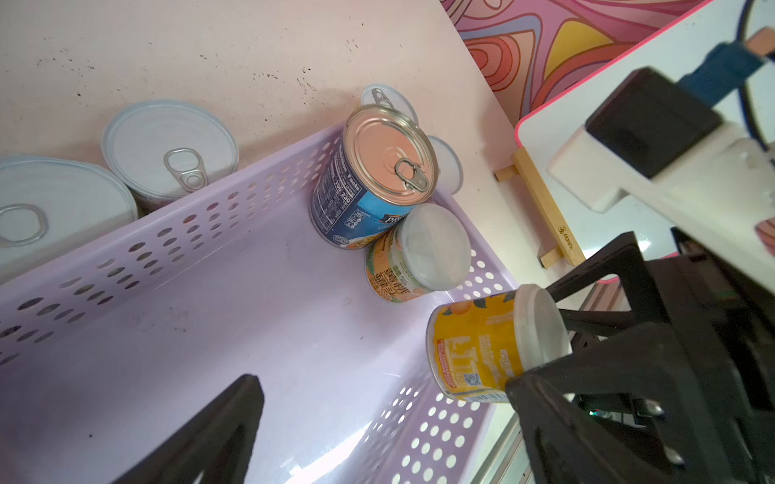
Lining the jaws up with the blue can at (373, 180) requires a translation of 1.1 centimeters left and 3.3 centimeters up.
For alignment with the pale-lidded can at (419, 255), the direction of travel is right.
Counting only the direction the gripper points, the pale-lidded can at (419, 255) is ahead of the jaw tips by 13.5 centimeters.
Depth-wise, along the approach, the blue can at (373, 180) lies in front of the fingers by 13.4 centimeters.
